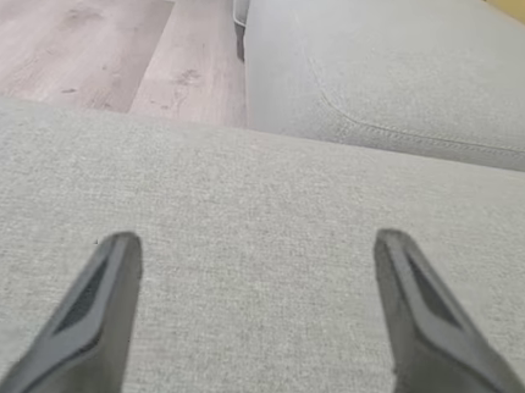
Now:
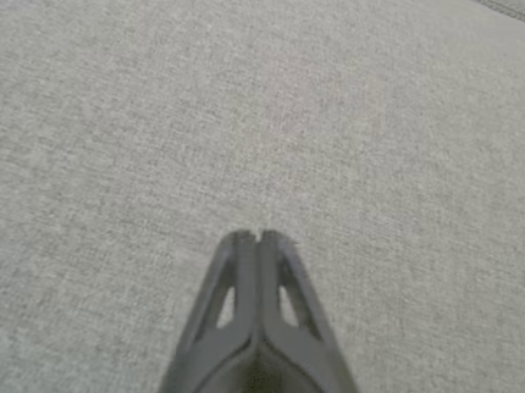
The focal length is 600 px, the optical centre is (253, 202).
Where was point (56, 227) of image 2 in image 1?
out of view
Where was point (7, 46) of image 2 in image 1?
out of view
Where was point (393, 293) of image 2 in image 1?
out of view
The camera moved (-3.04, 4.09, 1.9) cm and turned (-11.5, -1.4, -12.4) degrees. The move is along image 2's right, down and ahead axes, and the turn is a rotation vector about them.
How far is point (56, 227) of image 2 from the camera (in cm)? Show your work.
In image 1: out of view, so can't triangulate
Depth ≈ 15.2 cm
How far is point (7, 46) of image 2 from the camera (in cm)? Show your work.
In image 1: out of view, so can't triangulate
Depth ≈ 19.2 cm
